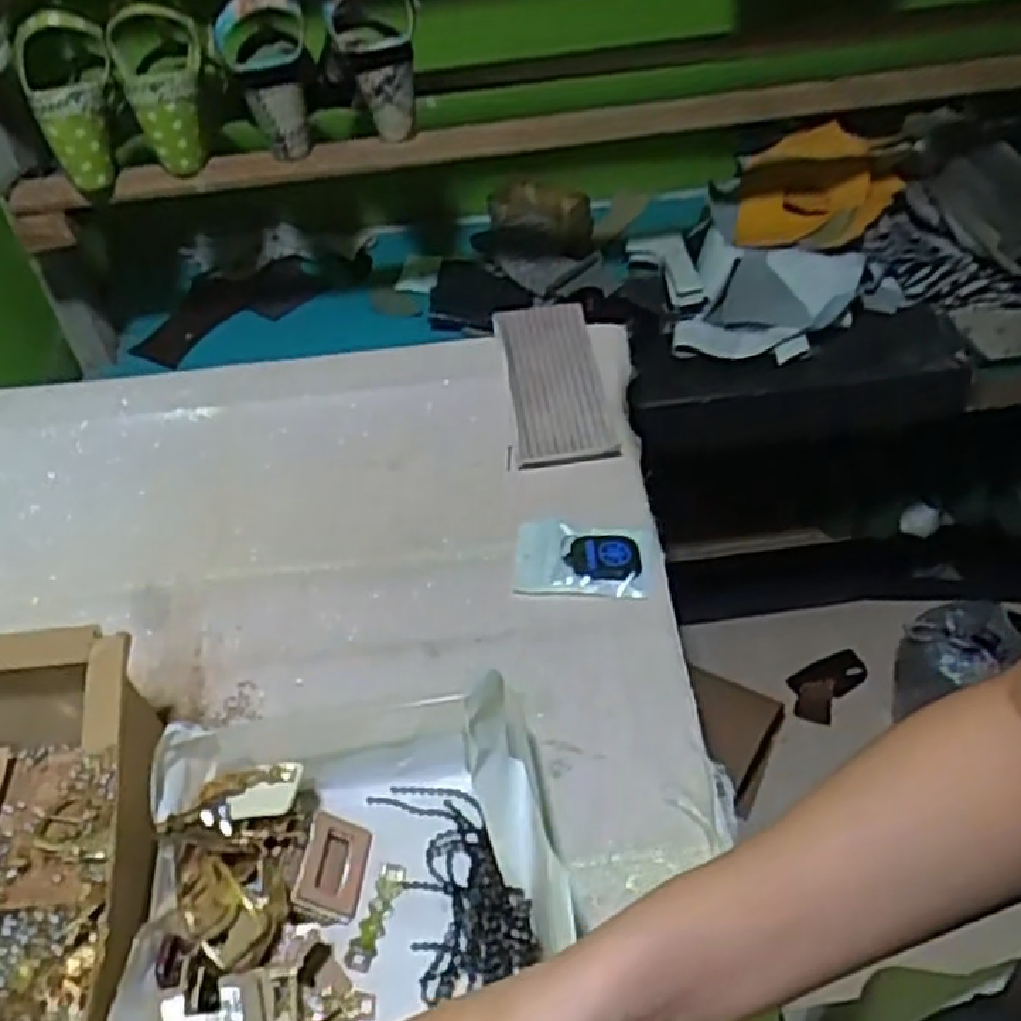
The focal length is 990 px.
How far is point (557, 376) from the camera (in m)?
0.821
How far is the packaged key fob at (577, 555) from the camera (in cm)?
71.5
